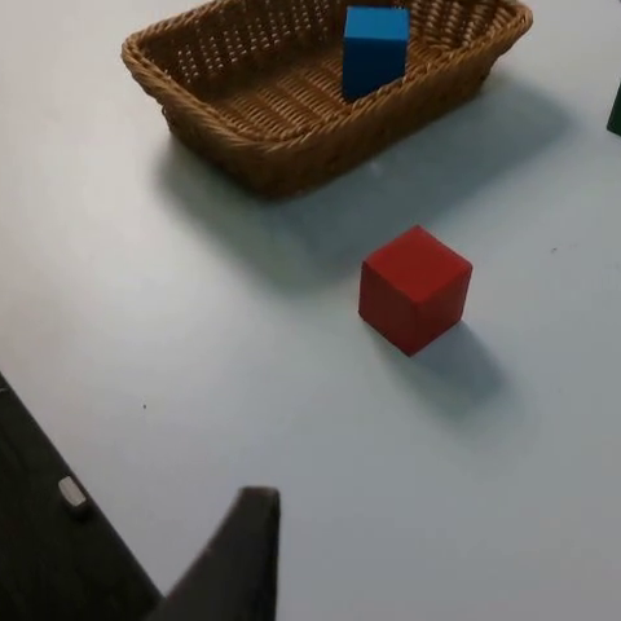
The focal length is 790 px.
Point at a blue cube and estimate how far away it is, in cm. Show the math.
Pixel: (374, 49)
Edges: (343, 52), (406, 54)
Span in pixels = √((406 − 343)² + (54 − 52)²) = 63 px
Physical span ≈ 5.0 cm
Depth = focal length × physical span / span in pixels = 790 × 5.0 / 63 = 62.7 cm
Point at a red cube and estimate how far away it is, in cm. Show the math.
Pixel: (415, 287)
Edges: (377, 332), (447, 247)
Span in pixels = √((447 − 377)² + (332 − 247)²) = 110 px
Physical span ≈ 7.0 cm
Depth = focal length × physical span / span in pixels = 790 × 7.0 / 110 = 50.3 cm
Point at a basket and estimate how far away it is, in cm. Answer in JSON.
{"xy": [273, 142], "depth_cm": 52.3}
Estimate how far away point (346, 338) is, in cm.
50.9
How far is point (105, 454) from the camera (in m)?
0.454
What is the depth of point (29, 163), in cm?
62.5
